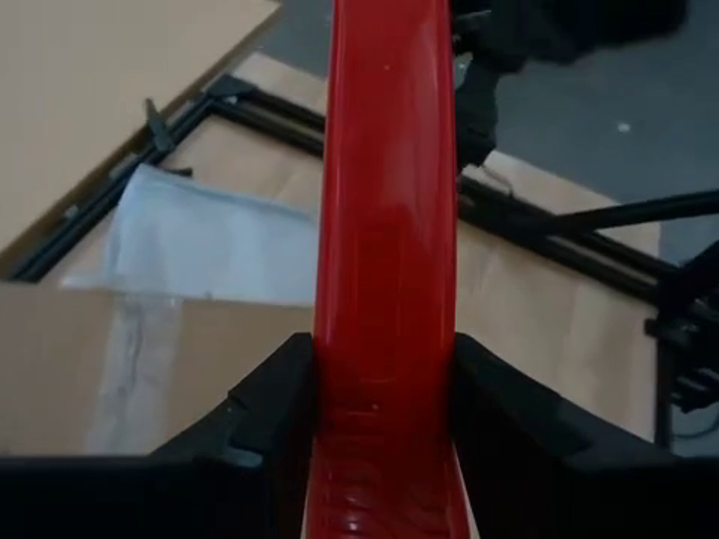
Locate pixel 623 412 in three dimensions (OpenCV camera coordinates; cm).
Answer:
(32.1, 17.4, 59.8)

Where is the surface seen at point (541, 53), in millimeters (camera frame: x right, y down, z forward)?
(98, -117, 267)

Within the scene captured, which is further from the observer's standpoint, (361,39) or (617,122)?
(617,122)

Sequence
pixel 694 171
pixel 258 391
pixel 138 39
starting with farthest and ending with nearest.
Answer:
1. pixel 694 171
2. pixel 138 39
3. pixel 258 391

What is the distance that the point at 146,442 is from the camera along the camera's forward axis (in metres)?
0.308

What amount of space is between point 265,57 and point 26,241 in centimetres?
52.0

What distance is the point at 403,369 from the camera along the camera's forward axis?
0.100m

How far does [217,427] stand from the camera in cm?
6.4

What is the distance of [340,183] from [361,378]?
4.2cm

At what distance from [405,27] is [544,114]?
7.669ft

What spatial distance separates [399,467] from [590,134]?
2408 millimetres

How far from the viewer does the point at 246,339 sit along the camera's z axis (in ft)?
1.191

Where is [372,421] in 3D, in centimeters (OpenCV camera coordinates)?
(0.2, 3.1, 9.9)

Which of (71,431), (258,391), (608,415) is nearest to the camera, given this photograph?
(258,391)

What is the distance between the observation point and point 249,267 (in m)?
0.604

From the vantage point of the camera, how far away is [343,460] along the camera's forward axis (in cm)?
9.8

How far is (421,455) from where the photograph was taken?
0.099 m

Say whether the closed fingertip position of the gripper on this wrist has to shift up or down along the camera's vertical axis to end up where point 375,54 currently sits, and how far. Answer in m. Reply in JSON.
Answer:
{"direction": "up", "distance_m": 0.069}

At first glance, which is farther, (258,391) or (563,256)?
(563,256)

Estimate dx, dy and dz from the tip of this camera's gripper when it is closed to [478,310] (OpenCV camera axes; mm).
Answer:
(150, 34, 534)

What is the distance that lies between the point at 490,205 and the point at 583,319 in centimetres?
20.8

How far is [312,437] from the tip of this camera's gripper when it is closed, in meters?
0.026

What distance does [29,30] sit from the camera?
796 mm

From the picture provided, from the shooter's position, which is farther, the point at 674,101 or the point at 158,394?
the point at 674,101

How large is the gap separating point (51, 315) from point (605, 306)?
26.30 inches

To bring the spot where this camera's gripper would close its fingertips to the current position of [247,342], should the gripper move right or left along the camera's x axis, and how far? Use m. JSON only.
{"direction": "left", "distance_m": 0.090}

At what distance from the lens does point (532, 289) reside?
2.240 feet
